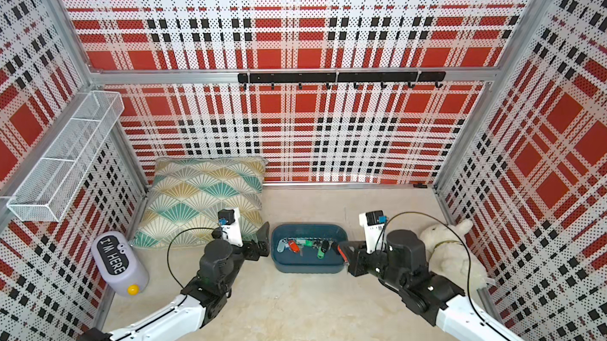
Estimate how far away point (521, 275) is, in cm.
86.7
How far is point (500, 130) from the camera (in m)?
0.94
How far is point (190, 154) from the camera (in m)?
1.18
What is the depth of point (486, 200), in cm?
101.0
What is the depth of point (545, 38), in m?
0.78
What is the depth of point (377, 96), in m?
1.00
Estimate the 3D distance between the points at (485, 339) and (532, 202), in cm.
54.3
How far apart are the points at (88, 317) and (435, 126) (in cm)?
127.6
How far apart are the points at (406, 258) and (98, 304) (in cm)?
91.4
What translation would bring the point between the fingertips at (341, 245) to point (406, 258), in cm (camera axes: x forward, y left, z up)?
-20.8, -8.1, -0.3
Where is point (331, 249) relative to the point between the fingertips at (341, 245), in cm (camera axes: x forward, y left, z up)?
25.6, -1.9, -3.9
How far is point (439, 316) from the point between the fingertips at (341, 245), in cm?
29.5
